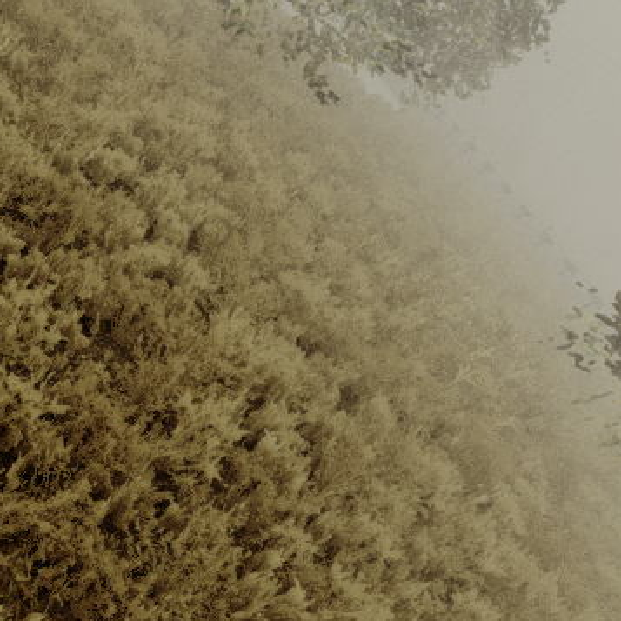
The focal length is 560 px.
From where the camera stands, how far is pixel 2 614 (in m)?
2.67

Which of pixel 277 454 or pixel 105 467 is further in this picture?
pixel 277 454

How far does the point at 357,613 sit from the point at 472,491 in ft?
11.4

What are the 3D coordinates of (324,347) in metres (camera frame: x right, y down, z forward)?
(0.15, 0.43, 6.78)

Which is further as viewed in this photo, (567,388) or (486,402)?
(567,388)

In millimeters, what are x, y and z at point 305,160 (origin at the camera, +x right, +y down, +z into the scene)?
(-110, -2600, 9521)

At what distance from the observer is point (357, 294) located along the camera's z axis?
749 centimetres

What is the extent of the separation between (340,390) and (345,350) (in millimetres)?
497

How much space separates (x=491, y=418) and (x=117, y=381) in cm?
533

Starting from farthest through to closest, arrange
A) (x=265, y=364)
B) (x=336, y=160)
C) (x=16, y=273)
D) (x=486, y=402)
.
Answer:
(x=336, y=160), (x=486, y=402), (x=265, y=364), (x=16, y=273)

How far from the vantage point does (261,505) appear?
407cm

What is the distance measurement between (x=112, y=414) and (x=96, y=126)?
3.52 metres

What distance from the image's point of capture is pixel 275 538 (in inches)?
163

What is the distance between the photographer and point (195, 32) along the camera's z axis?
9.99 metres

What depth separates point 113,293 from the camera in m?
4.69

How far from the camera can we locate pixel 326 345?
22.2ft

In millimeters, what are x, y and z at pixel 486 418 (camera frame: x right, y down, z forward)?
(2338, 1430, 7704)

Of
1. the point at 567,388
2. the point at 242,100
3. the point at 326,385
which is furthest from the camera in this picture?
the point at 567,388

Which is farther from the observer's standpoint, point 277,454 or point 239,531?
point 277,454

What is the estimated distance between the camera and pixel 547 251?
29.5 meters

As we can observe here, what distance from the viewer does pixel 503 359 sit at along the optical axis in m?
9.71

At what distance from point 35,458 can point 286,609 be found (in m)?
1.80
